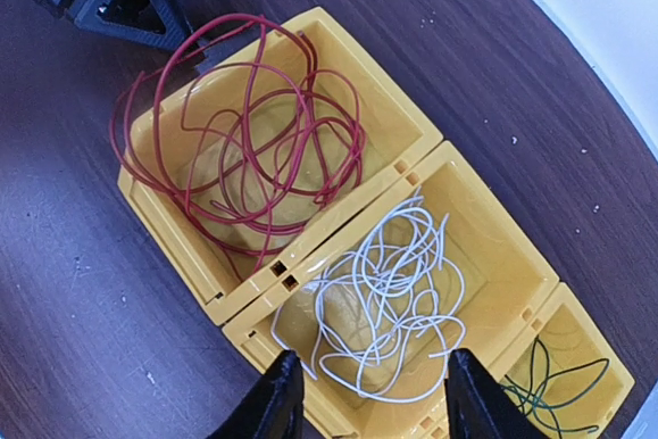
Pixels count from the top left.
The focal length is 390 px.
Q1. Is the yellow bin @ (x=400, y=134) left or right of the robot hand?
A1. right

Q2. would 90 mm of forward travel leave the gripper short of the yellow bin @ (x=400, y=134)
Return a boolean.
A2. True

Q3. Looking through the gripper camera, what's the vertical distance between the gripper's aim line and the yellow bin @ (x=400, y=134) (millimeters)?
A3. up: 4

